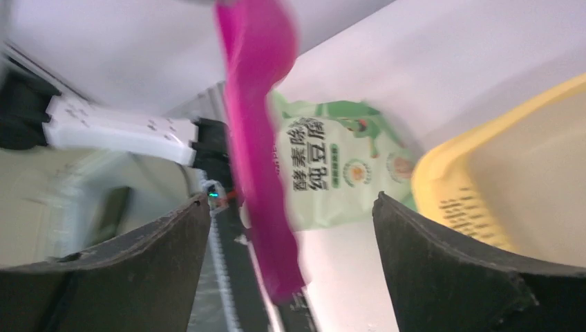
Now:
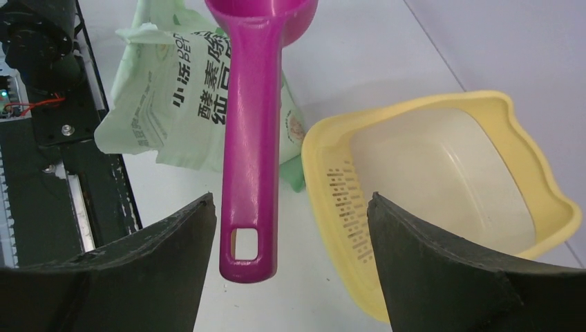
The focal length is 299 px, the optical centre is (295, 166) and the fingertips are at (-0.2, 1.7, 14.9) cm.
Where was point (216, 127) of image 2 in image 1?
[316, 192]
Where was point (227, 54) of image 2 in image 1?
[311, 135]
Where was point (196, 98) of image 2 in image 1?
[289, 179]
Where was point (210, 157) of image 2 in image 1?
[317, 217]
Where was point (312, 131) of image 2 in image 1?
[419, 165]
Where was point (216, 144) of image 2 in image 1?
[320, 206]
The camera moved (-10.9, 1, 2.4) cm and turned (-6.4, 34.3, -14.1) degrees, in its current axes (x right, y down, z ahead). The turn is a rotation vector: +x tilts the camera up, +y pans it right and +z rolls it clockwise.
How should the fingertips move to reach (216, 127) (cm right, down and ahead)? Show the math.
Same point in image 1: (316, 192)
Lens distortion: small
With the camera's turn undone = (316, 192) rotated by (6.4, -34.3, 14.1) degrees = (119, 139)
Shift in x = 119 - 216 = -97 px
Pixels from centre = 119 - 295 = -176 px
Depth = (focal length * move right - pixels from centre * move ahead) / shift = (299 * (-10.9) - (-176) * 2.4) / (-97) = (-3259.1 - (-422.4)) / (-97) = -2836.7 / (-97) = 29.2 cm
Right of the camera = (x - centre x) * depth / focal length = (216 - 295) * 29.2 / 299 = -7.7 cm
Down from the camera = (y - centre y) * depth / focal length = (127 - 166) * 29.2 / 299 = -3.8 cm
From the fingertips = (right, down, depth) - fingertips = (-7.7, -3.8, 29.2) - (-0.2, 1.7, 14.9) = (-7.5, -5.5, 14.3) cm
Is that point where the fingertips would close? no
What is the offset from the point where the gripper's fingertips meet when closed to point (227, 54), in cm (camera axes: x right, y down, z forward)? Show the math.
Same point in image 1: (311, 135)
Lens distortion: small
With the camera's turn undone = (311, 135) rotated by (6.4, -34.3, 14.1) degrees = (128, 73)
Shift in x = 128 - 227 = -99 px
Pixels from centre = 128 - 295 = -167 px
Depth = (focal length * move right - pixels from centre * move ahead) / shift = (299 * (-10.9) - (-167) * 2.4) / (-99) = (-3259.1 - (-400.8)) / (-99) = -2858.3 / (-99) = 28.9 cm
Right of the camera = (x - centre x) * depth / focal length = (227 - 295) * 28.9 / 299 = -6.6 cm
Down from the camera = (y - centre y) * depth / focal length = (54 - 166) * 28.9 / 299 = -10.8 cm
From the fingertips = (right, down, depth) - fingertips = (-6.6, -10.8, 28.9) - (-0.2, 1.7, 14.9) = (-6.4, -12.5, 14.0) cm
Is that point where the fingertips would close? no
